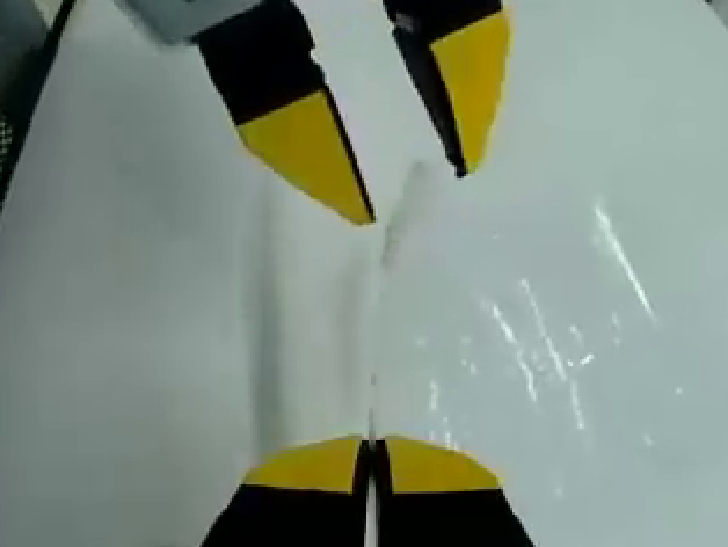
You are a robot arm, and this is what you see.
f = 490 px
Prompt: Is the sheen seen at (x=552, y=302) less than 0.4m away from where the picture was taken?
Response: yes

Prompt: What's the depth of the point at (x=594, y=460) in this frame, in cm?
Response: It's roughly 20.1cm from the lens.

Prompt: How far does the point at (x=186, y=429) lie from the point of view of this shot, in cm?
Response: I'd say 14.8cm.

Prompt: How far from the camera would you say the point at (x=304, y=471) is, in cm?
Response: Approximately 9.4cm.

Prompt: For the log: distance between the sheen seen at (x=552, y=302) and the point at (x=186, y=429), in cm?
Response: roughly 17.5cm

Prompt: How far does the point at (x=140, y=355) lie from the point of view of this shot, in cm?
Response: The depth is 15.1cm.

